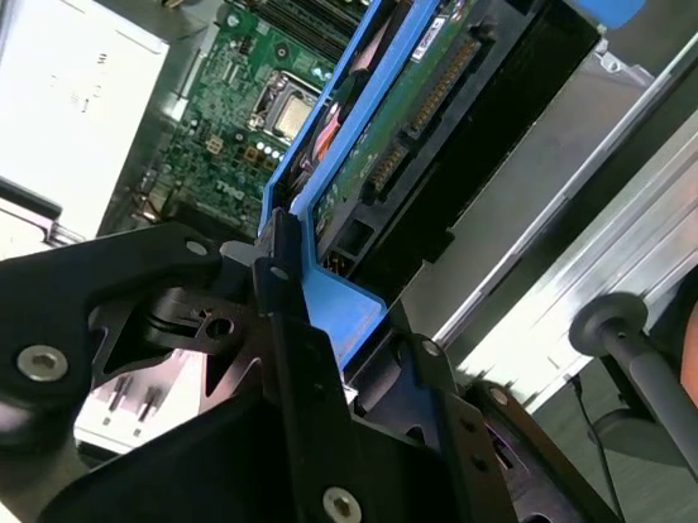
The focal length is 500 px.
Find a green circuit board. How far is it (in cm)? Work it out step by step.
Pixel: (258, 85)
Endpoints: (199, 208), (282, 33)
Span in pixels = √((282 − 199)² + (208 − 33)²) = 194 px
Actual span ≈ 16.0 cm
Depth = focal length × actual span ÷ span in pixels = 500 × 16.0 ÷ 194 = 41.2 cm
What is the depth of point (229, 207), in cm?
45.5
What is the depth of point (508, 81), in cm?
11.0
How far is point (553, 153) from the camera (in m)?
0.344
